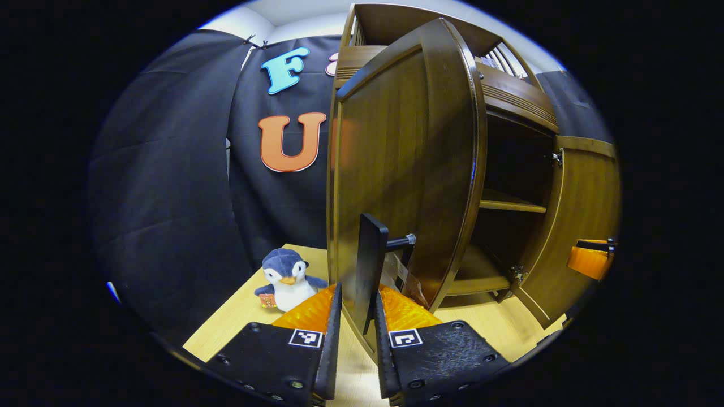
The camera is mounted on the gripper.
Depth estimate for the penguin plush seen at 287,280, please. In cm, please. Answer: Around 32.6 cm.
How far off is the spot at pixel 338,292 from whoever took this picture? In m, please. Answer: It's 0.119 m away.
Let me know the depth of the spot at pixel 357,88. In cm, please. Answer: The camera is 21.0 cm from the spot at pixel 357,88.
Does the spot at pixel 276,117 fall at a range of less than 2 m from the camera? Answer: yep
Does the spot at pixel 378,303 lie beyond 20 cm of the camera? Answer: nope
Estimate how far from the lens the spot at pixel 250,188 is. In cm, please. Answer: Approximately 69.3 cm.
